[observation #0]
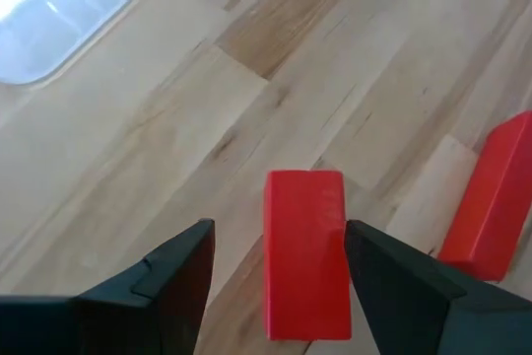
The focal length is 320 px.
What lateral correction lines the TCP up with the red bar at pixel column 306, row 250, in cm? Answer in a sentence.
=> Relative to the jaws, the side-to-side position of the red bar at pixel column 306, row 250 is 0.8 cm to the right.
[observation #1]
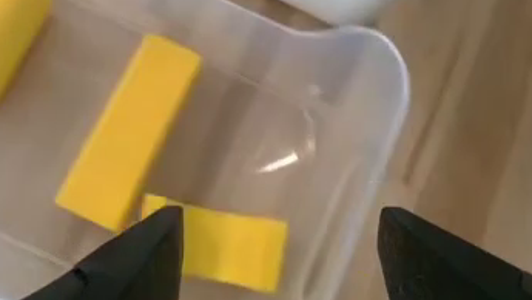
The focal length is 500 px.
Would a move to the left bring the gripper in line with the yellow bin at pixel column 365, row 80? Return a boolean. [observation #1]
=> false
